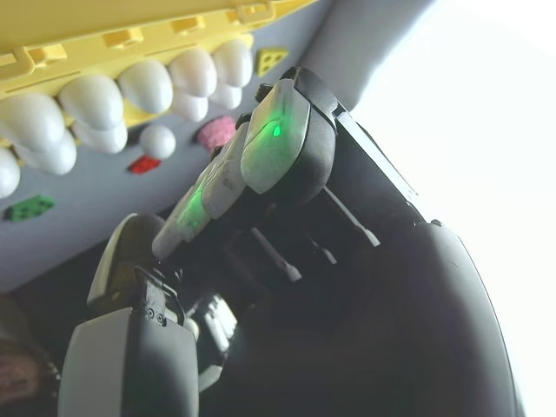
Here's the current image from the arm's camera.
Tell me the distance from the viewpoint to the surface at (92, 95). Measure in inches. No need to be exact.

From where the picture was taken, the surface at (92, 95) is about 8 in away.

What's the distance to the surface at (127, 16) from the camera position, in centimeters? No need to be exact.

The distance between the lens and the surface at (127, 16) is 13 cm.

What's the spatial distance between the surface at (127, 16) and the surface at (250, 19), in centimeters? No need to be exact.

The estimated distance from the surface at (250, 19) to the surface at (127, 16) is 7 cm.

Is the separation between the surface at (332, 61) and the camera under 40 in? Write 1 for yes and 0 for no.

1

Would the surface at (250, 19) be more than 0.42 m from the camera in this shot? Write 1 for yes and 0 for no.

0

